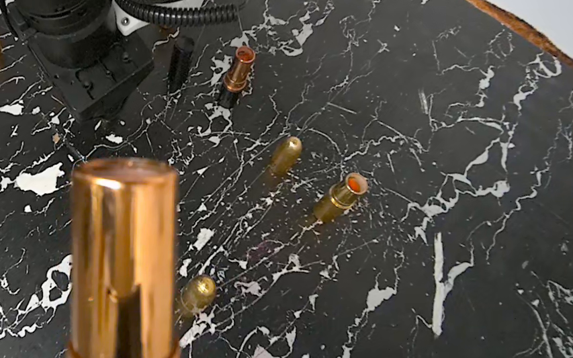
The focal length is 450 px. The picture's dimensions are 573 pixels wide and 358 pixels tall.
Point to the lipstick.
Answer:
(122, 258)

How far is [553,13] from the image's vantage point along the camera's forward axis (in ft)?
1.96

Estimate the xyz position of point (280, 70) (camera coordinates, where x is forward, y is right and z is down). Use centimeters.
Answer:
(47.5, -0.9, -10.3)

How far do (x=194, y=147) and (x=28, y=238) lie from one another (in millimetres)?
163

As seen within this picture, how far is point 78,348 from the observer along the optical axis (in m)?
0.07

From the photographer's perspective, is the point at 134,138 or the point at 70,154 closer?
the point at 70,154

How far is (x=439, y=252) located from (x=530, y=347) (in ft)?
0.28

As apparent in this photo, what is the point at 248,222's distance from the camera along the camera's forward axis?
398 millimetres

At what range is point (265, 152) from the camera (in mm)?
431

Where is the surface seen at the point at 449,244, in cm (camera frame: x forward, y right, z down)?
(45.6, 12.6, 4.9)

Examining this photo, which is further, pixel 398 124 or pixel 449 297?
pixel 398 124

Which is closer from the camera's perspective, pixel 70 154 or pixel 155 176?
pixel 155 176

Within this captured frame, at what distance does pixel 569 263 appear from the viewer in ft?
1.60

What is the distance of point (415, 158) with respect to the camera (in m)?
0.48

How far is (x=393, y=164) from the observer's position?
1.548 feet

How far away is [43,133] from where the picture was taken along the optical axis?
0.36 m

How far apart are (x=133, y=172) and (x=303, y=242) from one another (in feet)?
1.15

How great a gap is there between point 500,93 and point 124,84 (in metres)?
0.41
